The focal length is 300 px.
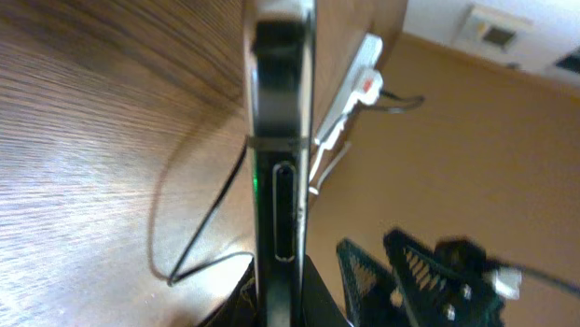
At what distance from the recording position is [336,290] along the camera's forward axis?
0.894 m

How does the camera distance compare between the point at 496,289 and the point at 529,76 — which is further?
the point at 529,76

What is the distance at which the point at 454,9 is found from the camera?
0.687 m

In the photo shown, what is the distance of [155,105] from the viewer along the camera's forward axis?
0.163 m

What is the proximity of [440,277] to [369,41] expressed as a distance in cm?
42.1

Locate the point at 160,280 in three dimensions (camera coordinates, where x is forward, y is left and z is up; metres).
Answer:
(0.265, 0.114, -0.103)

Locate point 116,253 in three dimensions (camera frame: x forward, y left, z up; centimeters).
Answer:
(19.2, 11.2, -5.8)

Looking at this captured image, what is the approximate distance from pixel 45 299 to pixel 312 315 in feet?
0.561

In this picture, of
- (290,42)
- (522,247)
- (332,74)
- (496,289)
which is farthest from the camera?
(522,247)

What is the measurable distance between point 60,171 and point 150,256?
120mm

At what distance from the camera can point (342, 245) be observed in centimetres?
29.9

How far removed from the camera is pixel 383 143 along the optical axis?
872mm

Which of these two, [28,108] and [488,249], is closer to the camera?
[28,108]

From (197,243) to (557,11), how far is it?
0.748m

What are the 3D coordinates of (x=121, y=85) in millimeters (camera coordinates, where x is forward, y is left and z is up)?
(139, 78, 36)

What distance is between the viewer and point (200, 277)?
351mm

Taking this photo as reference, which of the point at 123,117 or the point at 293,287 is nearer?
the point at 293,287

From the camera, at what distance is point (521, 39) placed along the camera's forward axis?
0.683 metres

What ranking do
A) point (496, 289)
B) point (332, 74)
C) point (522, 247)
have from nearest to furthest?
point (496, 289), point (332, 74), point (522, 247)

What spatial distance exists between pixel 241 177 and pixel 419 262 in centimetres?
18.4

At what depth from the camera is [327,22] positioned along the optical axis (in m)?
0.328

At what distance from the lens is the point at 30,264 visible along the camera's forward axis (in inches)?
5.52

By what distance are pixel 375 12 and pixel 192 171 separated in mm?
423
